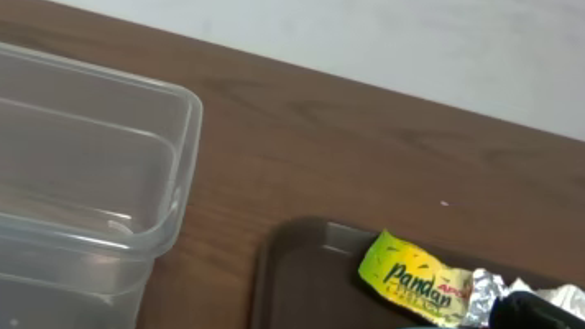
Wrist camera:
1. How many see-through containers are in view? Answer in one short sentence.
There is one see-through container.
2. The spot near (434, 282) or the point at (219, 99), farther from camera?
point at (219, 99)
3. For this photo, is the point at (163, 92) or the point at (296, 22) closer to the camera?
point at (163, 92)
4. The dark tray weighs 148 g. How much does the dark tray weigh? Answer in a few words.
148 g
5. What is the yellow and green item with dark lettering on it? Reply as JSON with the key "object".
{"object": "wrapper"}
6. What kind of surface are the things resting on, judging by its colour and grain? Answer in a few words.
A brown wood-look surface
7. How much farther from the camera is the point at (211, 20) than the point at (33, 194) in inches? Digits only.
10.3
